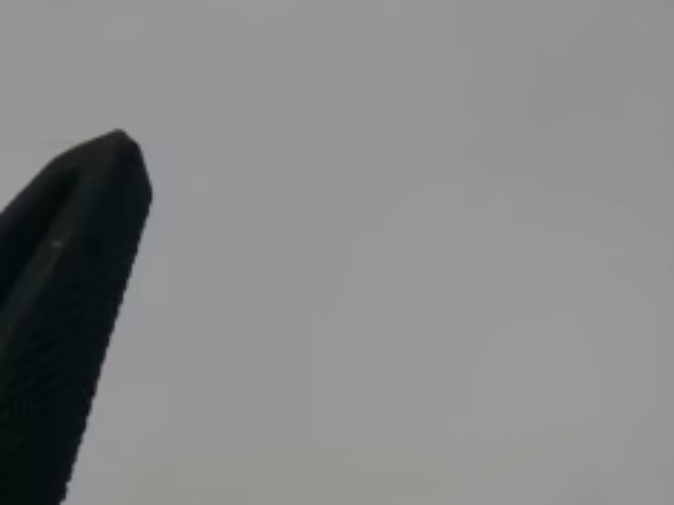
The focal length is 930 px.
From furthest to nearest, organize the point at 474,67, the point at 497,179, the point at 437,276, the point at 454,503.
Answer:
the point at 474,67, the point at 497,179, the point at 437,276, the point at 454,503

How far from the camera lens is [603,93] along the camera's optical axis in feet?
1.205

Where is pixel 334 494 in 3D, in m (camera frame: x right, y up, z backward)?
(0.000, -0.063, -0.247)

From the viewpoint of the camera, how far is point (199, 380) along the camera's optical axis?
0.272 meters

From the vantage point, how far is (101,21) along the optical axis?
39.4 cm

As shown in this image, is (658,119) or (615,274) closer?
(615,274)

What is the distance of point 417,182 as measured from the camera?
12.96 inches

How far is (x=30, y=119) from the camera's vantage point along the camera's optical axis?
1.144ft

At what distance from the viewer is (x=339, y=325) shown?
0.936 feet

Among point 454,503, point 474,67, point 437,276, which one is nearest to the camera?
point 454,503

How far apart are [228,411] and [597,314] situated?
117mm

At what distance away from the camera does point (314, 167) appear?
334mm

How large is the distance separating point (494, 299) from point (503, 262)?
0.65 inches

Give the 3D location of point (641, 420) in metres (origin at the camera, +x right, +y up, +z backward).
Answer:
(0.088, -0.048, -0.263)

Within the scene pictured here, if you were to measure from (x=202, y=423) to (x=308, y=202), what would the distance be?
3.58 inches

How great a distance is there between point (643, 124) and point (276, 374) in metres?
0.181

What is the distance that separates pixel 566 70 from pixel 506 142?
0.057m

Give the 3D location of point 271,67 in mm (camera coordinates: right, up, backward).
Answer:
(-25, 74, -374)

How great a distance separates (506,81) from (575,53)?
0.040 metres

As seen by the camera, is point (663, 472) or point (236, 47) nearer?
point (663, 472)

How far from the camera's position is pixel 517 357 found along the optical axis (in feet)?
0.912

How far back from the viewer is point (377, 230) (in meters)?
0.313
